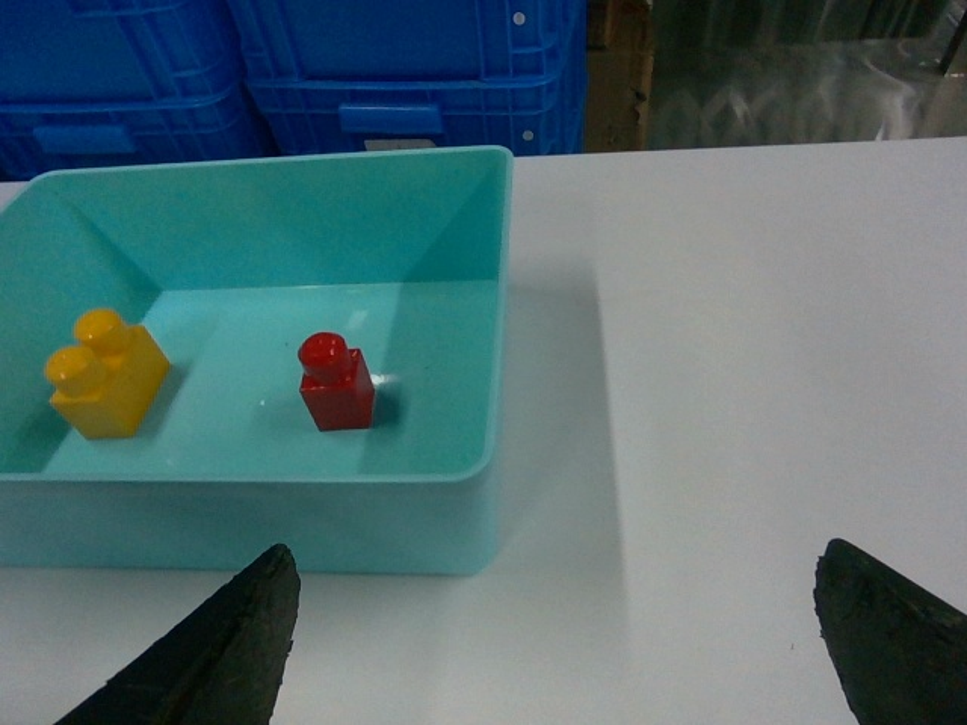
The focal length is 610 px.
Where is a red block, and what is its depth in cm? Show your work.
Location: (334, 385)
Opposite edges: (302, 383), (369, 378)
Size in the image = sqrt((369 - 302)^2 + (383 - 378)^2) = 67 px
Actual size: about 3.7 cm
Distance from the camera = focal length * actual size / size in the image = 610 * 3.7 / 67 = 33.7 cm
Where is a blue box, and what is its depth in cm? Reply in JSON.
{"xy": [455, 515], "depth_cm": 23.7}
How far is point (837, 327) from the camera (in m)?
0.388
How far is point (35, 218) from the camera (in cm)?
37.9
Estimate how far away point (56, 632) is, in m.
0.291
